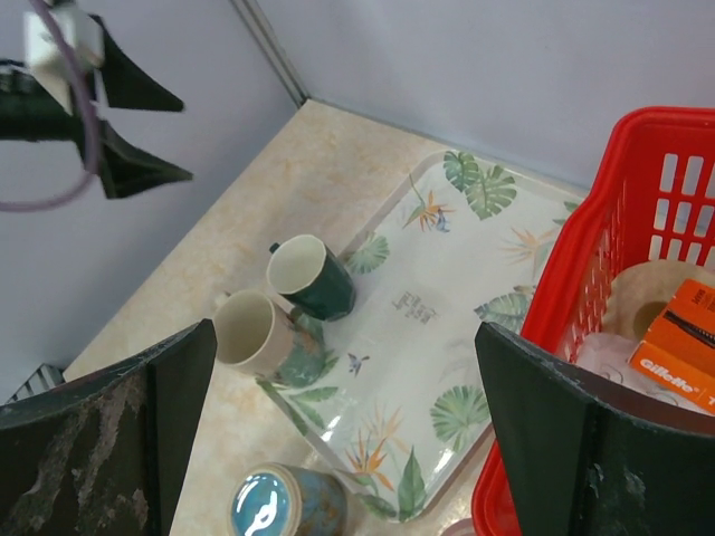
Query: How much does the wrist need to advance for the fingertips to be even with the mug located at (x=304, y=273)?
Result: 0.262 meters.
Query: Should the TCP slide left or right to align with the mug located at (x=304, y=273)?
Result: Left.
